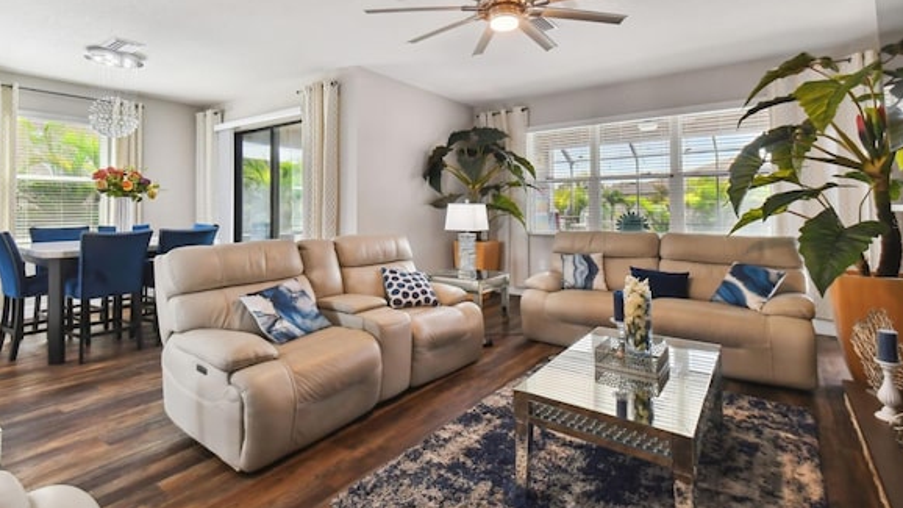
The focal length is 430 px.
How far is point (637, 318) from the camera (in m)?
2.082
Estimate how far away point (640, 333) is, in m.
2.090
